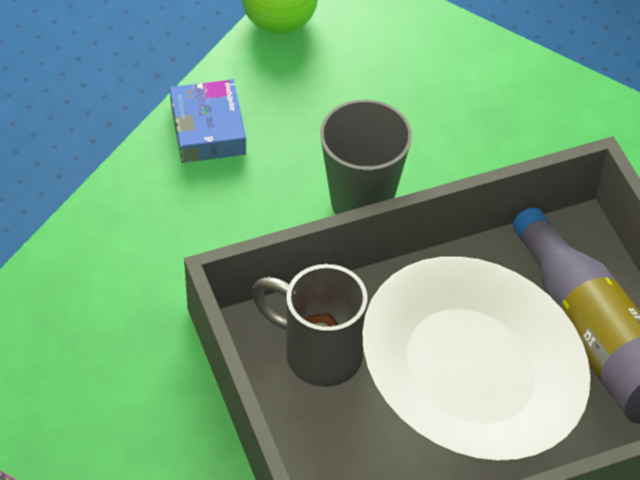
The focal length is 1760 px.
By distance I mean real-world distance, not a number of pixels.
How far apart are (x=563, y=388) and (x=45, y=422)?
42.7 centimetres

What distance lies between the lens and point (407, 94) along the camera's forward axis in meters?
1.688

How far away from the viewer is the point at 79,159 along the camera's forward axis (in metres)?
2.458

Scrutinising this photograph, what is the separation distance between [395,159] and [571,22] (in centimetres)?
119.4

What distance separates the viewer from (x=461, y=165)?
1636mm

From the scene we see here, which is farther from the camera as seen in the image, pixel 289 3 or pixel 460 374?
pixel 289 3

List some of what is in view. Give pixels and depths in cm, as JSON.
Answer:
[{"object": "mug", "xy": [309, 342], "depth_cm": 143.5}, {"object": "bottle", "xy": [589, 308], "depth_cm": 145.6}]

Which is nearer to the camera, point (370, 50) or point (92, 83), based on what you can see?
point (370, 50)

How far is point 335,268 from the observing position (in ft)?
4.765

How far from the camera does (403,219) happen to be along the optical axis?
152.5 cm

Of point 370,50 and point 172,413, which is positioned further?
point 370,50

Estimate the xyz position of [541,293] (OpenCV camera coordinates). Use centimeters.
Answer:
(18.5, 4.5, 147.2)

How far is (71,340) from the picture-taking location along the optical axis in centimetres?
151.0

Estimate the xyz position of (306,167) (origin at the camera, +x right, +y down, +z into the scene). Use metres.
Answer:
(-0.013, -0.067, 1.631)

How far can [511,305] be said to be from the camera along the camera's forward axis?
146.9 cm

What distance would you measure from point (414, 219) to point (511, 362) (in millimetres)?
165

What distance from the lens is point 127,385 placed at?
1484 millimetres

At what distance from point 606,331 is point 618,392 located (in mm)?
53
